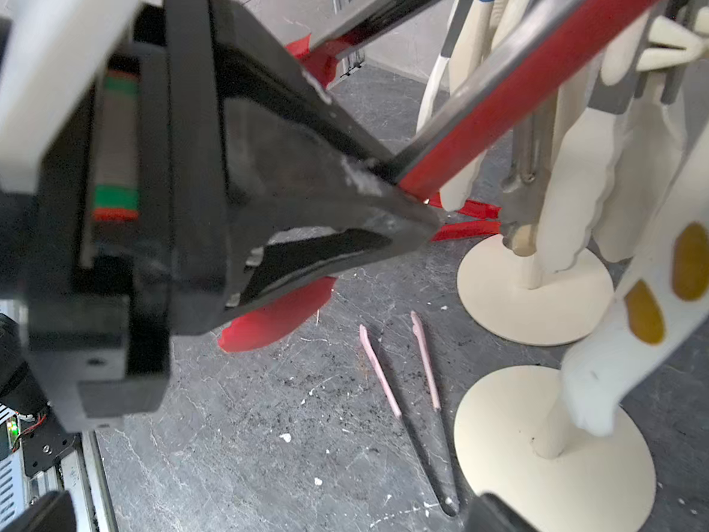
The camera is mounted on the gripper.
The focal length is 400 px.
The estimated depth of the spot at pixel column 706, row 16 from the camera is 0.21 metres.
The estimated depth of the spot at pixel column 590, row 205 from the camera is 0.24 metres.
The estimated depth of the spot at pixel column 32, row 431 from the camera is 0.43 metres.
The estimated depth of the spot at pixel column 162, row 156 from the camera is 0.07 metres.
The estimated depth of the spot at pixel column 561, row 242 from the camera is 0.26 metres.
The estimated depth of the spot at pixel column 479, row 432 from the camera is 0.38 metres.
